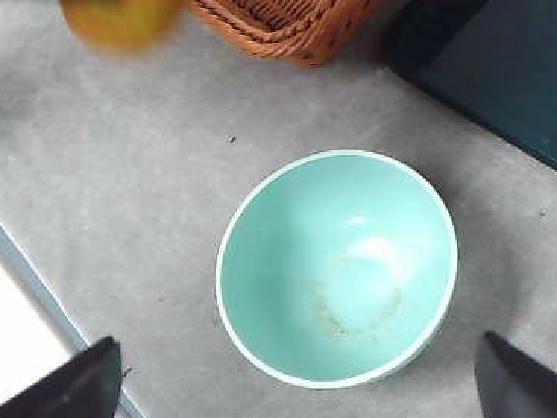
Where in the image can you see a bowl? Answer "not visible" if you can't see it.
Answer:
column 334, row 268
